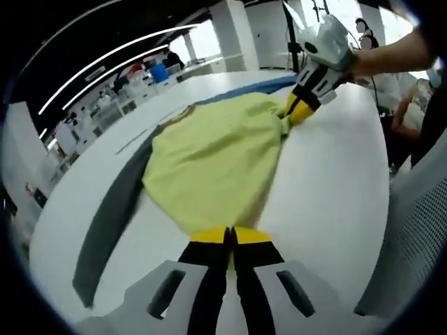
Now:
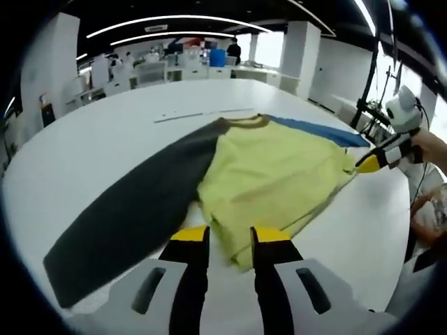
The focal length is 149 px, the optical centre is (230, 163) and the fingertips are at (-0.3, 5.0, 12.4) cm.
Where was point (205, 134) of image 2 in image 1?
[147, 143]
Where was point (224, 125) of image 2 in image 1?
[160, 129]
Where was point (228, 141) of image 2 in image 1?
[160, 138]
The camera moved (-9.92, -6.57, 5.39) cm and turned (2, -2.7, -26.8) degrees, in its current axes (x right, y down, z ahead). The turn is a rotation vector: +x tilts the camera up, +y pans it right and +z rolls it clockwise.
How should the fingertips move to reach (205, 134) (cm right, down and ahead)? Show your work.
Same point in image 1: (147, 143)
Lens distortion: too large to triangulate
Estimated depth ≈ 28.4 cm
Right of the camera ≈ -4.8 cm
Down from the camera ≈ -5.7 cm
From the fingertips = (right, down, depth) - fingertips = (-4.8, -5.7, 28.4) - (-0.3, 5.0, 12.4) = (-4.5, -10.7, 16.0) cm
Would the fingertips close on that exact spot? no
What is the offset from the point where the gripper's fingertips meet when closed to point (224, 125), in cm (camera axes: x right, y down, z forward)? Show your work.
Same point in image 1: (160, 129)
Lens distortion: too large to triangulate
Estimated depth ≈ 31.6 cm
Right of the camera ≈ -1.2 cm
Down from the camera ≈ -8.2 cm
From the fingertips = (right, down, depth) - fingertips = (-1.2, -8.2, 31.6) - (-0.3, 5.0, 12.4) = (-0.9, -13.2, 19.2) cm
Would the fingertips close on that exact spot? no
